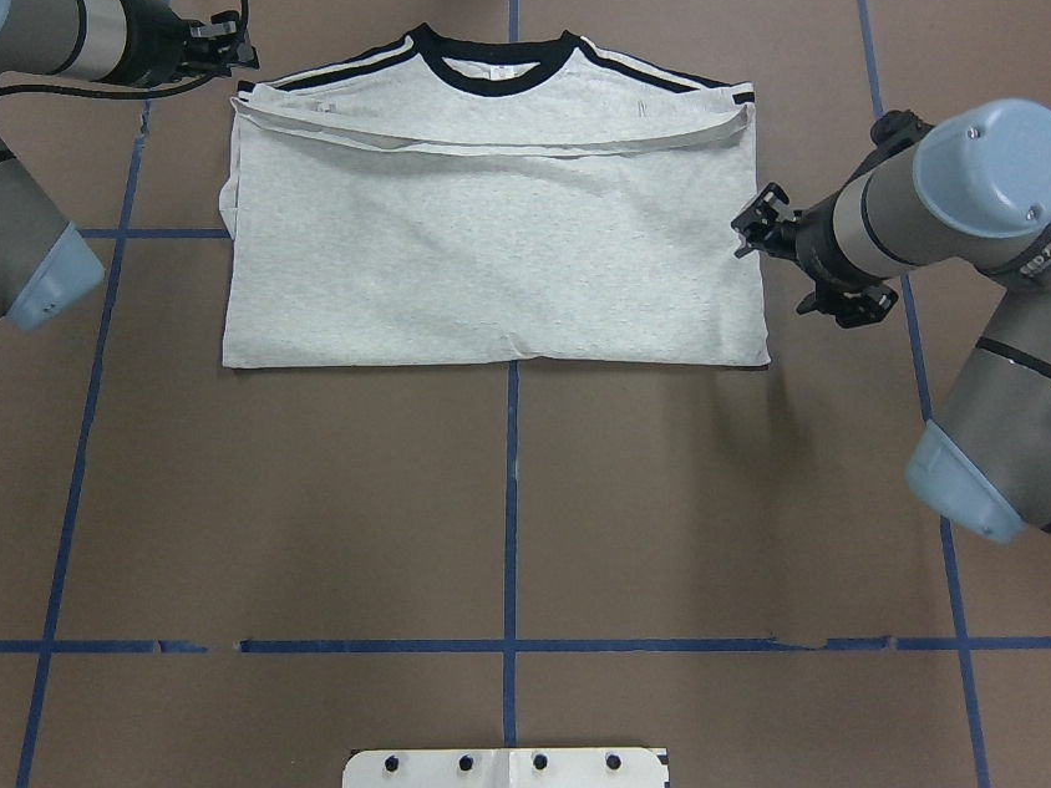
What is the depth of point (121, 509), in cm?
79.4
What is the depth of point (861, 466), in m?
0.819
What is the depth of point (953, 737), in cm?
73.5
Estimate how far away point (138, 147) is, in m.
0.932
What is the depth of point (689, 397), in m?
0.840
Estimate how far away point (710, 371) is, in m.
0.851
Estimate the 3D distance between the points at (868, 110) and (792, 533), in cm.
48.0
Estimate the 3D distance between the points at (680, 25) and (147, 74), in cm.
58.2
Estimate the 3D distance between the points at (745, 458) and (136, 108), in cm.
73.6
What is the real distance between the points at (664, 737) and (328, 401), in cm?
42.5
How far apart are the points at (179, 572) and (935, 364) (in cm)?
73.6
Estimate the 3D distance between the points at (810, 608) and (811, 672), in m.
0.054
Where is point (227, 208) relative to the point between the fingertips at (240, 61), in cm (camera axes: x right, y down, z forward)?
-3.5, 12.9, 6.3
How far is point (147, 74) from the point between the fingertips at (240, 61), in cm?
15.9
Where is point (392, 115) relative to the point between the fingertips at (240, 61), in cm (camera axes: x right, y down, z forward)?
12.5, 2.2, 11.0
